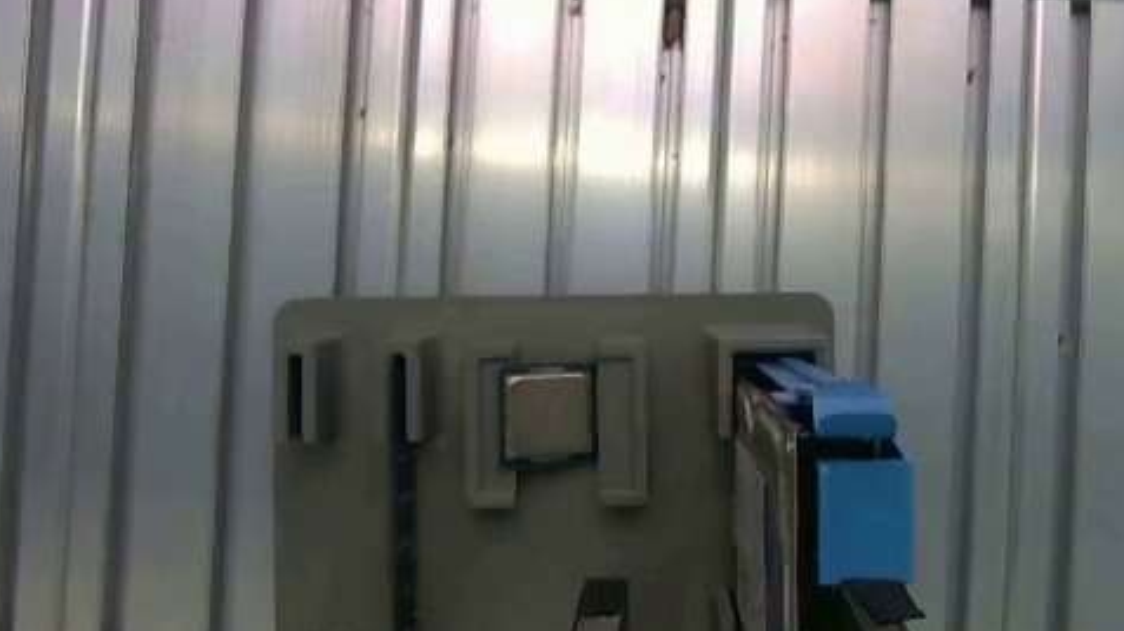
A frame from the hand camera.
Given that the holder near (375,481) won't move, must the disk near (847,493) go left or right to reach it?
left

Does the square chip near (547,413) measure narrower than 1.4 cm? Write 1 for yes and 0 for no.
0

The holder near (375,481) is fixed in place. Closer to the camera or farther from it: which way does the disk near (847,493) have to go to reach it?
farther

Would you say the square chip near (547,413) is closer to the viewer than the disk near (847,493), or farther from the viewer?
farther

The square chip near (547,413): which way does the holder near (375,481) have to move to get there, right or left?
right

